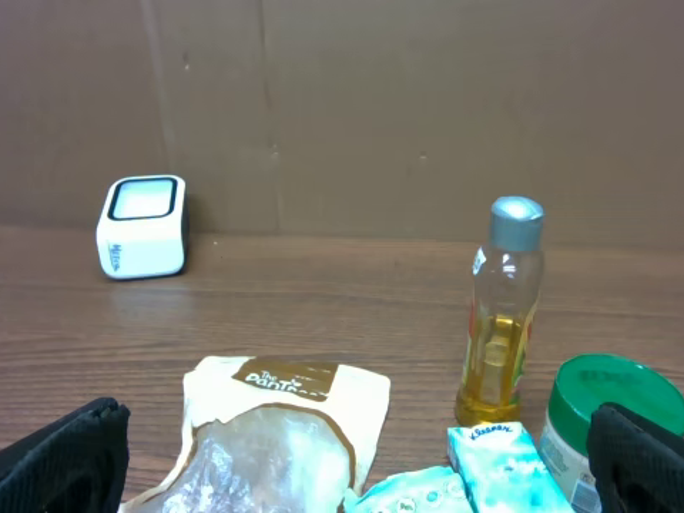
Query: how far left-right is the bottle near column 509, row 257 relative to the hand
Report lengths in inches. Format: JSON Use signs: + is left.
Result: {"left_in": -3.3}
Query: Estimate the camera's range to the bottle near column 509, row 257. Report lengths in inches. Format: JSON
Result: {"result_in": 10.9}
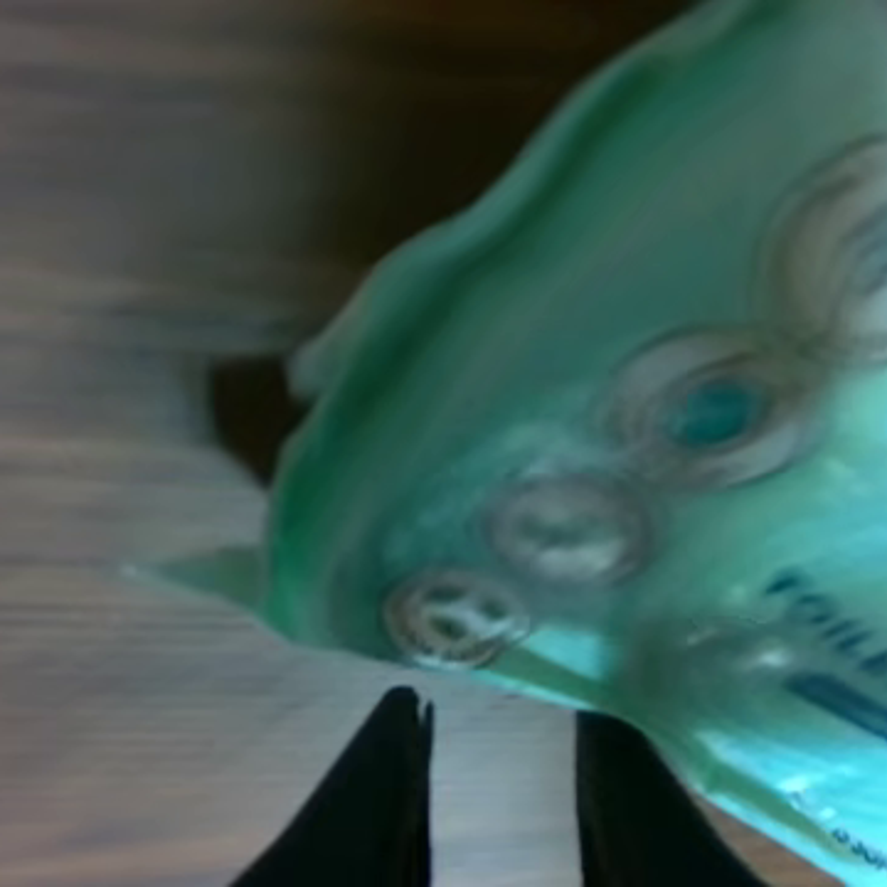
Query: how far left-right is the bag near column 740, row 476 relative to the hand
Report lengths in inches. Format: JSON Positive means left.
Result: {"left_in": -0.8}
Query: Estimate the camera's range to the bag near column 740, row 476. Report lengths in inches. Format: JSON
Result: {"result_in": 3.0}
